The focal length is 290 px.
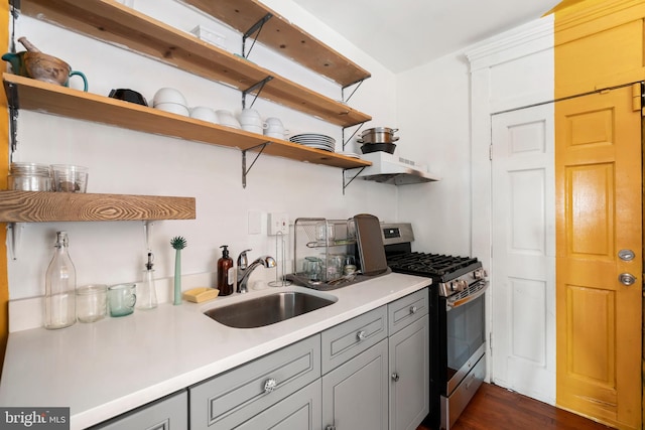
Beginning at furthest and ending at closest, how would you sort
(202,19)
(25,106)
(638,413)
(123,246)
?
1. (638,413)
2. (202,19)
3. (123,246)
4. (25,106)

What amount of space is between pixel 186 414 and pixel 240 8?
64.2 inches

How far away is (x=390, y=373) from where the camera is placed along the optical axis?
1444mm

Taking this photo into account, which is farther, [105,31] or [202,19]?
[202,19]

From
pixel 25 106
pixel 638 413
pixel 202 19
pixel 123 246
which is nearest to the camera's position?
pixel 25 106

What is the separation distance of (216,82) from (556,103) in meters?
2.23

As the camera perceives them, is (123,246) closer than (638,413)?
Yes

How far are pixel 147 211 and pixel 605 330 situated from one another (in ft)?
8.72

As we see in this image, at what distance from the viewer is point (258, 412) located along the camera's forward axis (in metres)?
0.87

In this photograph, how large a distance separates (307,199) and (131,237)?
104 centimetres

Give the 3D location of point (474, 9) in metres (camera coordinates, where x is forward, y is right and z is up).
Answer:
(1.95, 1.03, 1.40)

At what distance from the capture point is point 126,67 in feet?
3.94

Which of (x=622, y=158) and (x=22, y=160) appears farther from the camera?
(x=622, y=158)

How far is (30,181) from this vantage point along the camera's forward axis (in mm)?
882

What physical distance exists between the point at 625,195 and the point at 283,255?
6.98ft

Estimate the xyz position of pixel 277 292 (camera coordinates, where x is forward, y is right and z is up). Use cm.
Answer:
(155, -24, -42)

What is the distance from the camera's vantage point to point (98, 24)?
1066 millimetres

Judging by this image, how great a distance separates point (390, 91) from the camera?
2770 millimetres

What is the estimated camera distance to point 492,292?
223cm

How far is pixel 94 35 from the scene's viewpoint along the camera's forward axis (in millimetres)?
1116

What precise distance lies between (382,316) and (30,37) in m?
1.78

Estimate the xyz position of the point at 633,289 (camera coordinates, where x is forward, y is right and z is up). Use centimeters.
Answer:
(172, 187, -45)

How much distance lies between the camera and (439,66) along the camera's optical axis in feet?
8.35
